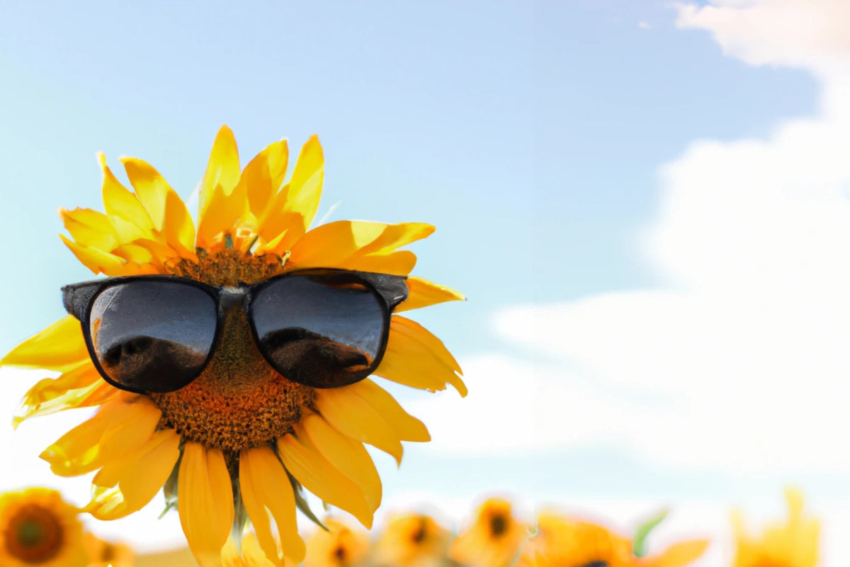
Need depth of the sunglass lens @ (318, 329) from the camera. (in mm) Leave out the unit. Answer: 538
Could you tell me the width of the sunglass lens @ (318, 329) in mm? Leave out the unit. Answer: 56
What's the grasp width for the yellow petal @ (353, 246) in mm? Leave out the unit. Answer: 21
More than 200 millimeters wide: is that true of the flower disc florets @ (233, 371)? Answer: Nope.
